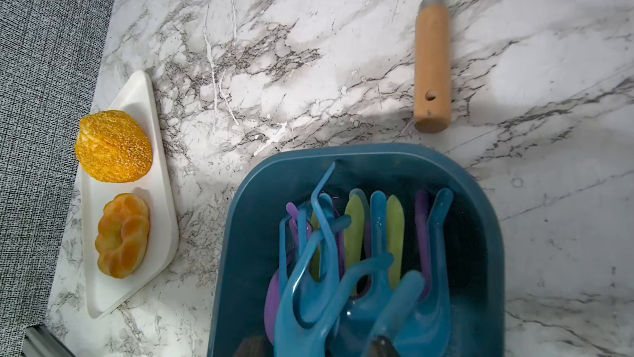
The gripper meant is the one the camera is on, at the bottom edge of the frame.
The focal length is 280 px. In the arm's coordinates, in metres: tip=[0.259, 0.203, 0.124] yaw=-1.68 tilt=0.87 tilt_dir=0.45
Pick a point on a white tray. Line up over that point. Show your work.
White tray: pixel (107, 292)
Where the gripper would land: (405, 314)
Gap right in the image ≈ -0.427 m
Gap up in the image ≈ -0.004 m
Image right, in the arm's axes = (cos(yaw), sin(yaw)) = (cos(-1.68), sin(-1.68)) = (-0.109, -0.994)
Image up, in the arm's axes = (-sin(yaw), cos(yaw)) = (0.994, -0.109)
Move = gap right × image right + gap up × image up = -0.427 × (-0.109, -0.994) + (-0.004) × (0.994, -0.109) = (0.043, 0.425) m
Goal = tip + move = (0.259, 0.203) + (0.043, 0.425) = (0.302, 0.628) m
Distance to move = √(0.043² + 0.425²) = 0.427 m
Lined up before moving (within 0.02 m)? 0.427 ≥ 0.02, so no
